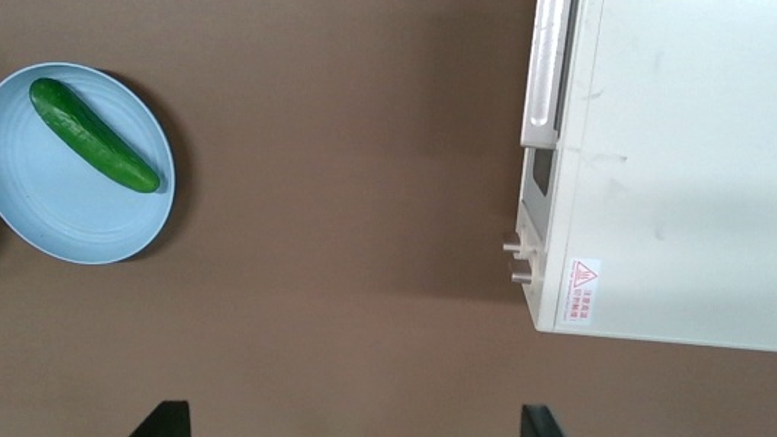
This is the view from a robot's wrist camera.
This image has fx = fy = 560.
In the wrist cam, what up/down offset separates the end effector's pointing axis from the handle located at (551, 54)? I need it in inches. Use signs: + is up. Answer: 5.2
How much left-right adjustment before the fingers are lined up with the handle located at (551, 54)? I need it in inches. Positive means right. Answer: 4.5
How far is it, along the gripper's heading, from the fingertips to the handle located at (551, 54)? I need it in inches. Answer: 10.2
